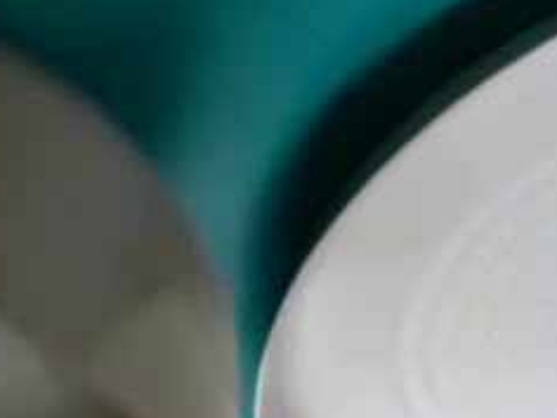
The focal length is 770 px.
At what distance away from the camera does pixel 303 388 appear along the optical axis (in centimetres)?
17.7

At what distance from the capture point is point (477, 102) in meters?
0.141

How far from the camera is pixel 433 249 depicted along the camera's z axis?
0.533 feet

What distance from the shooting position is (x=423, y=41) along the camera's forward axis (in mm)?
134

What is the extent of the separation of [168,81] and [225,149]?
0.056ft

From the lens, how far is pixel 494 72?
133mm

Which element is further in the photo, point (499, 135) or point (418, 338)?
point (418, 338)

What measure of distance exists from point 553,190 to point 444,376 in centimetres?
5.5

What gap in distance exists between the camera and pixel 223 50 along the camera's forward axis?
13.0 centimetres

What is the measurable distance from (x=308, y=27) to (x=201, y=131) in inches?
1.04

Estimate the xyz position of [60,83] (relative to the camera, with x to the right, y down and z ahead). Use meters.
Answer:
(-0.037, -0.021, 0.128)

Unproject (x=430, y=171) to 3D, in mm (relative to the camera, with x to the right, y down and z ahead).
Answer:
(29, -7, 150)

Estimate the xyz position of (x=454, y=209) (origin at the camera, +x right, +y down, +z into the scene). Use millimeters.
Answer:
(35, 0, 157)

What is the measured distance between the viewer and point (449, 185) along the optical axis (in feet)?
0.502

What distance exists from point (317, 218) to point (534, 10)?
54mm

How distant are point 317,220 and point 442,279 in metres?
0.035

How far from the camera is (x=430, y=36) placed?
0.134 meters

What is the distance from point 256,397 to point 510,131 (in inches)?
3.07

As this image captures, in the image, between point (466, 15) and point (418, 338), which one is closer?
point (466, 15)

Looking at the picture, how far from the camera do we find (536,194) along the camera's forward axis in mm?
159
